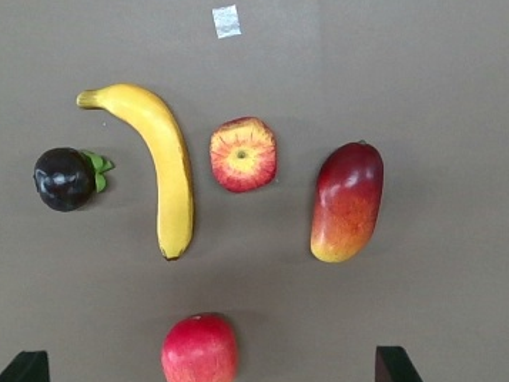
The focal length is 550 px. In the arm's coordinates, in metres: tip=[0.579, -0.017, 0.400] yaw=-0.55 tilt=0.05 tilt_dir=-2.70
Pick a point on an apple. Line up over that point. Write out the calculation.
Apple: at (243, 156)
Going straight down, the gripper lands at: (249, 173)
Error right in the picture ≈ -0.006 m
Error up in the picture ≈ 0.015 m
Picture right, in the arm's axes = (cos(yaw), sin(yaw)) = (cos(-0.55), sin(-0.55)) = (0.853, -0.523)
Picture up, in the arm's axes = (-sin(yaw), cos(yaw)) = (0.523, 0.853)
Move = error right × picture right + error up × picture up = -0.006 × (0.853, -0.523) + 0.015 × (0.523, 0.853) = (0.003, 0.016) m
Target = tip + move = (0.579, -0.017) + (0.003, 0.016) = (0.582, -0.001) m
Length of the move = √(0.003² + 0.016²) = 0.016 m
Lined up before moving (within 0.02 m)? 0.016 < 0.02, so yes
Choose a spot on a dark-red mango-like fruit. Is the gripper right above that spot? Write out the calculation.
Dark-red mango-like fruit: at (350, 200)
Going straight down, the gripper lands at: (249, 173)
Error right in the picture ≈ 0.093 m
Error up in the picture ≈ -0.029 m
Picture right, in the arm's axes = (cos(yaw), sin(yaw)) = (cos(-0.55), sin(-0.55)) = (0.853, -0.523)
Picture up, in the arm's axes = (-sin(yaw), cos(yaw)) = (0.523, 0.853)
Move = error right × picture right + error up × picture up = 0.093 × (0.853, -0.523) + (-0.029) × (0.523, 0.853) = (0.064, -0.073) m
Target = tip + move = (0.579, -0.017) + (0.064, -0.073) = (0.643, -0.090) m
Length of the move = √(0.064² + (-0.073)²) = 0.097 m
Lined up (within 0.02 m)? 0.097 ≥ 0.02, so no
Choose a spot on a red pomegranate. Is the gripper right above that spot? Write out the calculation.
Red pomegranate: at (201, 357)
Going straight down, the gripper lands at: (249, 173)
Error right in the picture ≈ -0.050 m
Error up in the picture ≈ -0.179 m
Picture right, in the arm's axes = (cos(yaw), sin(yaw)) = (cos(-0.55), sin(-0.55)) = (0.853, -0.523)
Picture up, in the arm's axes = (-sin(yaw), cos(yaw)) = (0.523, 0.853)
Move = error right × picture right + error up × picture up = -0.050 × (0.853, -0.523) + (-0.179) × (0.523, 0.853) = (-0.136, -0.127) m
Target = tip + move = (0.579, -0.017) + (-0.136, -0.127) = (0.443, -0.144) m
Length of the move = √((-0.136)² + (-0.127)²) = 0.186 m
Lined up (within 0.02 m)? 0.186 ≥ 0.02, so no
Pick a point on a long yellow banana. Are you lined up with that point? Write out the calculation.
Long yellow banana: at (166, 161)
Going straight down, the gripper lands at: (249, 173)
Error right in the picture ≈ -0.081 m
Error up in the picture ≈ 0.008 m
Picture right, in the arm's axes = (cos(yaw), sin(yaw)) = (cos(-0.55), sin(-0.55)) = (0.853, -0.523)
Picture up, in the arm's axes = (-sin(yaw), cos(yaw)) = (0.523, 0.853)
Move = error right × picture right + error up × picture up = -0.081 × (0.853, -0.523) + 0.008 × (0.523, 0.853) = (-0.065, 0.049) m
Target = tip + move = (0.579, -0.017) + (-0.065, 0.049) = (0.514, 0.032) m
Length of the move = √((-0.065)² + 0.049²) = 0.081 m
Lined up (within 0.02 m)? 0.081 ≥ 0.02, so no
